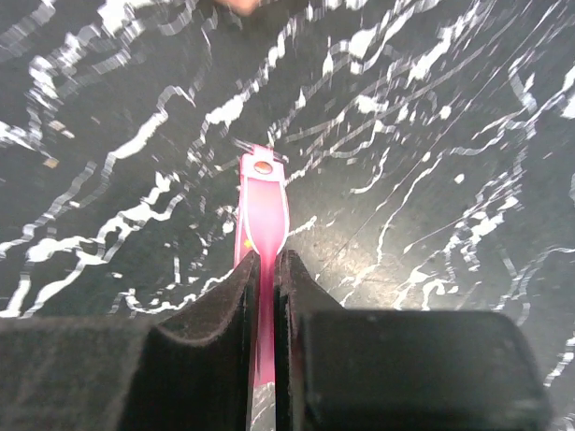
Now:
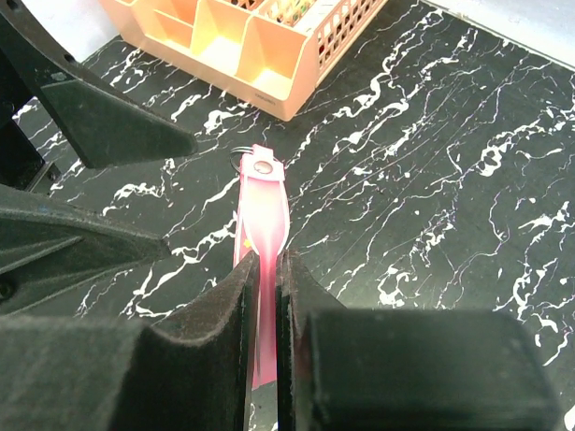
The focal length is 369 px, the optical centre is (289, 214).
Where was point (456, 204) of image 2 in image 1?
[522, 164]
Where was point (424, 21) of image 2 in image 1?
out of view
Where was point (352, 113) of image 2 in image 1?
[356, 0]
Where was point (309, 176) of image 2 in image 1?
[283, 112]
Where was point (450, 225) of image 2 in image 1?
[512, 201]
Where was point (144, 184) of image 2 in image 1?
[4, 126]
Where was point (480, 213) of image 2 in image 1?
[558, 181]
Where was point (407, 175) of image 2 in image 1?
[445, 113]
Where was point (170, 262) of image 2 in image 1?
[57, 262]
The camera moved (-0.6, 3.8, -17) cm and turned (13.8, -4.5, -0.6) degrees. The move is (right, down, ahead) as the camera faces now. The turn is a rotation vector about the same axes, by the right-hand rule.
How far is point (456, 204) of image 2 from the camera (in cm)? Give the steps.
Match in image 1: (522, 164)
Lens distortion: small
Corrected for the turn = (522, 164) rotated by (-13.8, 4.5, 0.6) degrees = (564, 256)
Parallax in x = 564 − 456 = 108 px
Pixels from centre = 564 − 289 = 275 px
Depth = (focal length × move right − pixels from centre × move ahead) ÷ parallax = (369 × (-0.6) − 275 × (-17)) ÷ 108 = (-221.4 − (-4675)) ÷ 108 = 4453.6 ÷ 108 = 41.2 cm
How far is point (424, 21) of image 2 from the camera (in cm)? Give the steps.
Match in image 1: out of view, so can't triangulate
Depth by eye ≈ 52.6 cm
